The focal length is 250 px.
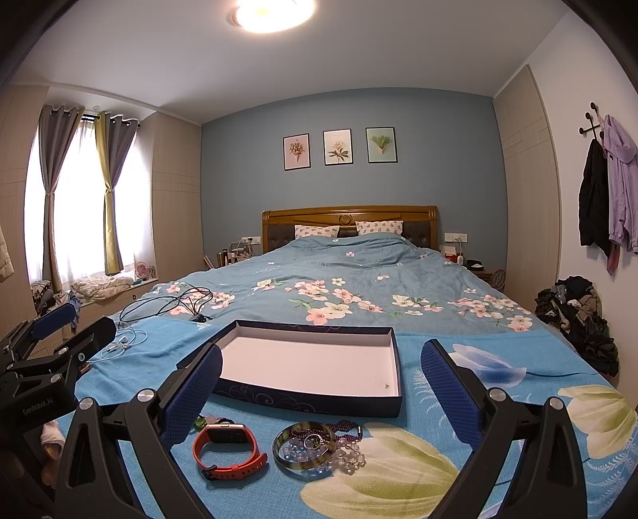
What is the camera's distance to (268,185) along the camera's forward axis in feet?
8.39

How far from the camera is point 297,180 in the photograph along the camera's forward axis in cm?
246.5

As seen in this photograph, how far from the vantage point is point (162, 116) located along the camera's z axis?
6.240ft

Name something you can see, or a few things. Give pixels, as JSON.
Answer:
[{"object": "bangle", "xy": [305, 446]}]

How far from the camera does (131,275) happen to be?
2069mm

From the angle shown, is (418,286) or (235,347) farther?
(418,286)

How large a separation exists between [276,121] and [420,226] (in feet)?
6.40

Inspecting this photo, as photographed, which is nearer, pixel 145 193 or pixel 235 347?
pixel 235 347

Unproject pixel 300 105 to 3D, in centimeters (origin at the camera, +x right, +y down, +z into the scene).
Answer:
(-21.8, -191.7, 225.7)

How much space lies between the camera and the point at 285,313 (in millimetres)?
692

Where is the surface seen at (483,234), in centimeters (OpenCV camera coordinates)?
(169.2, -43.0, 210.9)

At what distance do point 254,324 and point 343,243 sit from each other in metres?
1.72

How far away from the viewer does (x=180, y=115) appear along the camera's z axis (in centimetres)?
214.5

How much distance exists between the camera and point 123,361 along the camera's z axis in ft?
1.04

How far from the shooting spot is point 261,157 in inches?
98.49

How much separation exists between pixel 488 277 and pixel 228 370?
8.443 feet

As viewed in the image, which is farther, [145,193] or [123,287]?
[145,193]

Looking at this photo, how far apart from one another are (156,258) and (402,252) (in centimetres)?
240.5
